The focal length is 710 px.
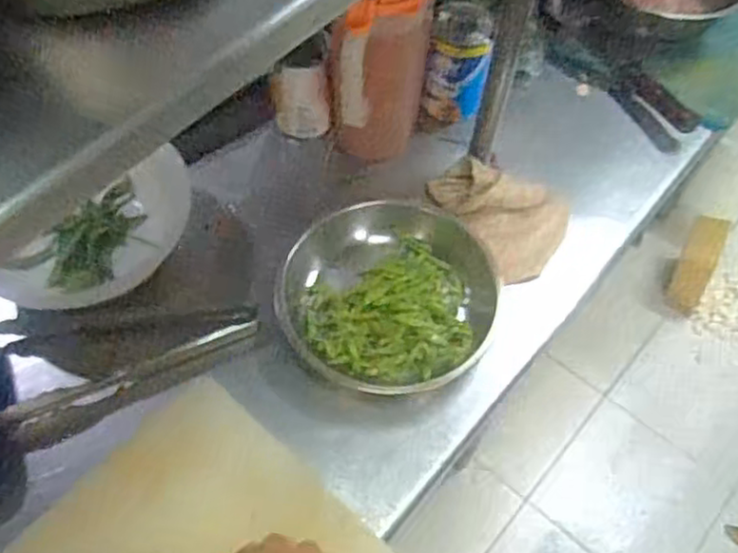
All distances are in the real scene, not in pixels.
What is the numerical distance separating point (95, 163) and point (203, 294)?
1.380 ft

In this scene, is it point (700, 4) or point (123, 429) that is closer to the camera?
point (123, 429)

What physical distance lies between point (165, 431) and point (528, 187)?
42.4cm

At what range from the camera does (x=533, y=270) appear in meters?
0.734

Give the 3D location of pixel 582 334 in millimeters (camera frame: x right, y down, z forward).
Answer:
(474, 130, 1595)

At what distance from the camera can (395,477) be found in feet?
2.025

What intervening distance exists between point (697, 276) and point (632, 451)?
41.7cm

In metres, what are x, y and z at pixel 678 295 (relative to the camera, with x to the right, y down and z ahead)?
(0.672, 0.042, 1.567)

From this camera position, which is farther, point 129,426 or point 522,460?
point 522,460

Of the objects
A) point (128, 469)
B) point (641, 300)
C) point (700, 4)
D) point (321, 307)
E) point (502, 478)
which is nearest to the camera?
point (128, 469)

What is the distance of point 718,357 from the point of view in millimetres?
1505

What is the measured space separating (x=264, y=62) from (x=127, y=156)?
9.2 cm

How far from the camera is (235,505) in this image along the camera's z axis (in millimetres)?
592

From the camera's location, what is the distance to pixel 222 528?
0.584m

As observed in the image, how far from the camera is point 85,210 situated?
0.706m

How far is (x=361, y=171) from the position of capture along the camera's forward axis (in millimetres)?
842

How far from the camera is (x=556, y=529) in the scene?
1301 mm

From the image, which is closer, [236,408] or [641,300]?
[236,408]

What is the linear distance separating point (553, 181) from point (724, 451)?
0.812 metres

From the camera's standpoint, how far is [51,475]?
0.623 meters

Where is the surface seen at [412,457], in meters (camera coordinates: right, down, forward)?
(0.038, 0.161, 0.630)

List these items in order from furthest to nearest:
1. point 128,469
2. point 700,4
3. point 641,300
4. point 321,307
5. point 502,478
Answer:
point 641,300
point 502,478
point 700,4
point 321,307
point 128,469

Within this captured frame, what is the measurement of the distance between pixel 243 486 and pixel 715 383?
1207 millimetres
